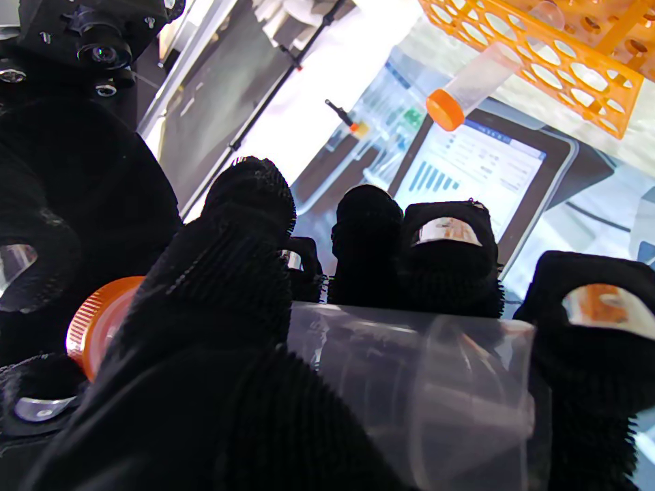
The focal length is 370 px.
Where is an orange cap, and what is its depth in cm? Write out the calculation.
Position in the image: (443, 106)
Opposite edges: (429, 95), (460, 125)
Size in the image = sqrt((460 - 429)^2 + (125 - 95)^2) = 43 px
True size: about 3.3 cm
Distance from the camera = focal length * true size / size in the image = 370 * 3.3 / 43 = 28.4 cm
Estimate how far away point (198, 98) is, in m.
2.081
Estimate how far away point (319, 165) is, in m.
1.109
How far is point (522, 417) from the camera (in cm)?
7.3
